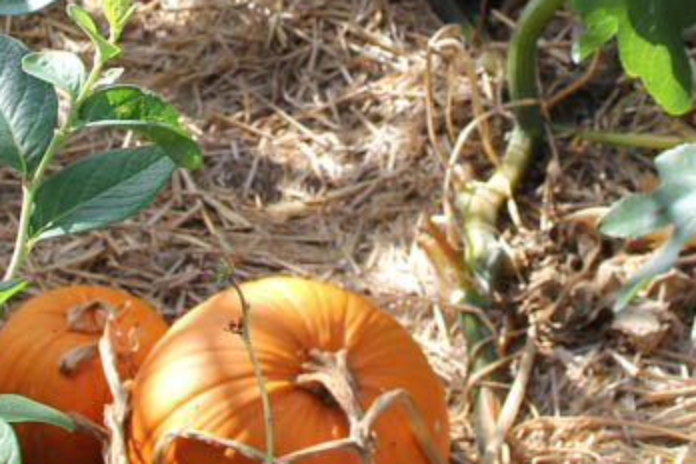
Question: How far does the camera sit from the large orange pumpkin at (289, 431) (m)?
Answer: Approximately 1.89 metres

